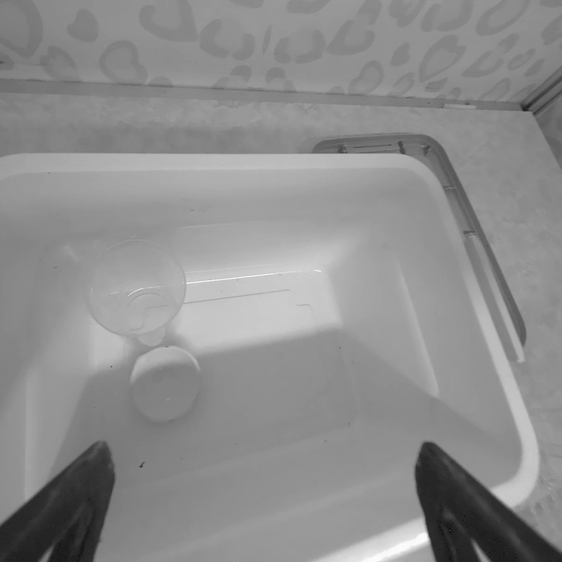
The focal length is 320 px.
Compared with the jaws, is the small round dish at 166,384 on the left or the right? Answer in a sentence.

I'm going with left.

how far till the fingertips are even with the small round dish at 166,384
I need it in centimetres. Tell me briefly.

17.1 cm forward.

